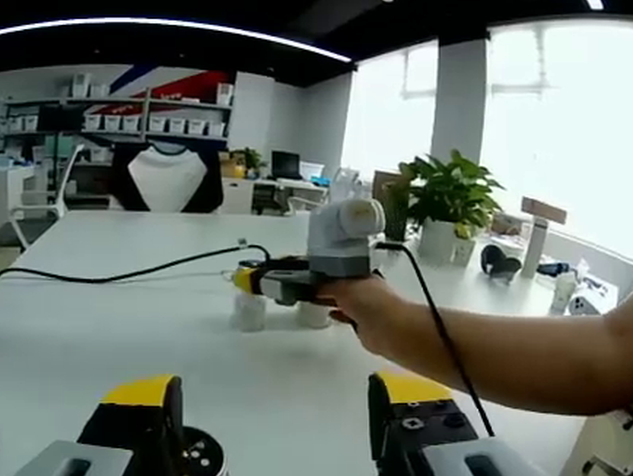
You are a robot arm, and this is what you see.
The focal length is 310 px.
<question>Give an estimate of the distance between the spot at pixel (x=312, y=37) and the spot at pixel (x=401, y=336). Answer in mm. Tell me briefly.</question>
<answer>Around 4379 mm, point to point.</answer>
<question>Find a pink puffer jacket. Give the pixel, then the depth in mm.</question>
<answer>I can't find the pink puffer jacket in this picture.</answer>
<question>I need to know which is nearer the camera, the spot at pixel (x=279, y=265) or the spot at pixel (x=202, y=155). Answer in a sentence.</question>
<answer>The spot at pixel (x=279, y=265) is nearer.</answer>
